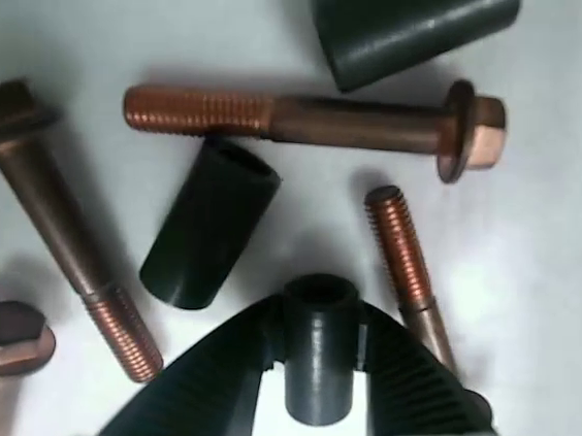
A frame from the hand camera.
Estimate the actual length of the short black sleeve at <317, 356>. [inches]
Roughly 1.5 inches at its longest.
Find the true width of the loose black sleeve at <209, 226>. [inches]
The loose black sleeve at <209, 226>: about 0.7 inches.
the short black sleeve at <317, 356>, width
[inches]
Something like 0.7 inches.
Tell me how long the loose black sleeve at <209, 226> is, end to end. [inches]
About 1.6 inches.
